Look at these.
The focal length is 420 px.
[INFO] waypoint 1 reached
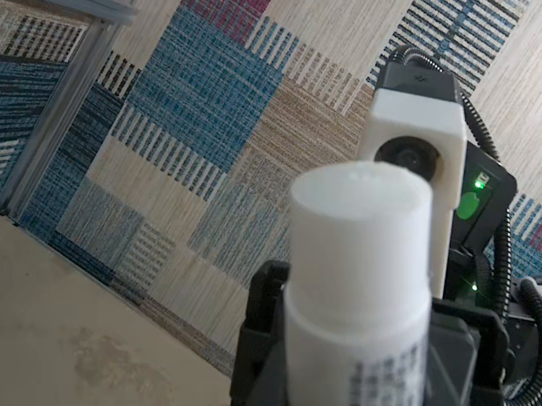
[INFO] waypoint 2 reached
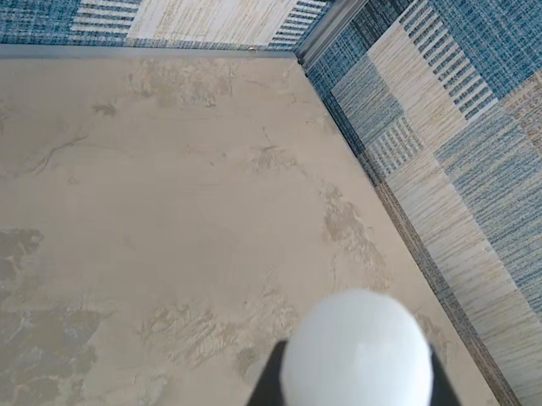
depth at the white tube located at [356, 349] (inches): 3
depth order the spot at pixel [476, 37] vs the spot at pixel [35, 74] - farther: spot at pixel [476, 37]
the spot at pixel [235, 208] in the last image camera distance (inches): 22
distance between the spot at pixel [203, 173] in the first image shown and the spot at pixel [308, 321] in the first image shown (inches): 29
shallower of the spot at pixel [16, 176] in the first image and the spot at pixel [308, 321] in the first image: spot at pixel [308, 321] in the first image
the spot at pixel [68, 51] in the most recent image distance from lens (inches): 21
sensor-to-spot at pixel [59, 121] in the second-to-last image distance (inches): 32
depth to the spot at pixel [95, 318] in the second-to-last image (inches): 29
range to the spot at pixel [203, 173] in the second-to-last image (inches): 31
